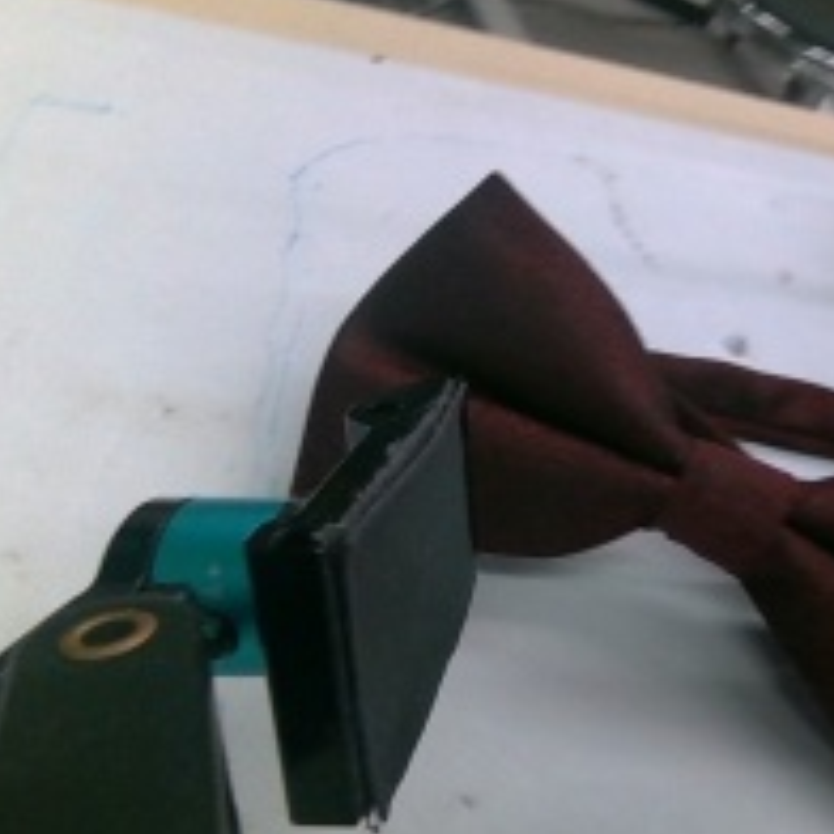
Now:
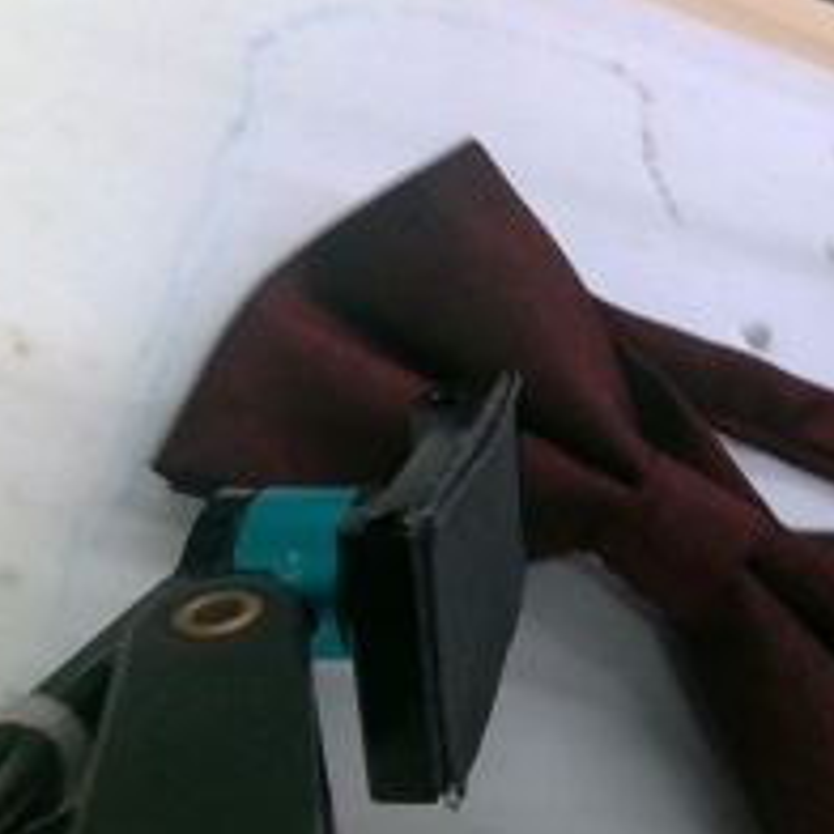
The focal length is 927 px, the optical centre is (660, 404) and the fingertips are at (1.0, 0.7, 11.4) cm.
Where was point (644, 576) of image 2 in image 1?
[704, 545]
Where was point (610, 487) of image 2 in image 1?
[656, 478]
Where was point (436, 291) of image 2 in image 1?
[485, 322]
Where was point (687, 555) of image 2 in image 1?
[733, 525]
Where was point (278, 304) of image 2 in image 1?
[353, 351]
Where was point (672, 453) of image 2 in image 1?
[708, 438]
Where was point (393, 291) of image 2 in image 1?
[447, 323]
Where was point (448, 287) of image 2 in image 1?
[495, 317]
